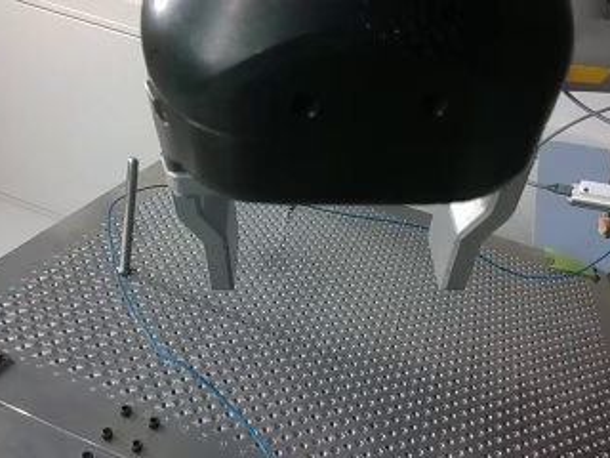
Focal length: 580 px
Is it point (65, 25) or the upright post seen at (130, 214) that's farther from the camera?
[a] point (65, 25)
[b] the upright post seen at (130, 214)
a
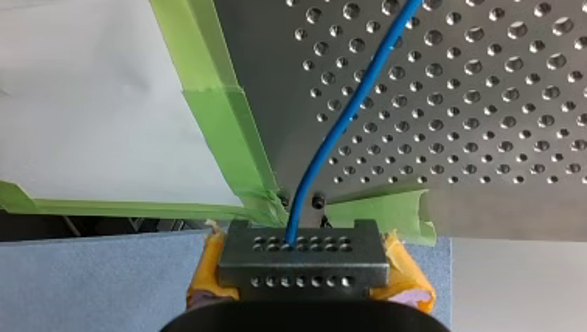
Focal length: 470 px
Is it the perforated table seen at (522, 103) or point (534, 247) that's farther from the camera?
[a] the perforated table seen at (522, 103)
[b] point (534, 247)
b
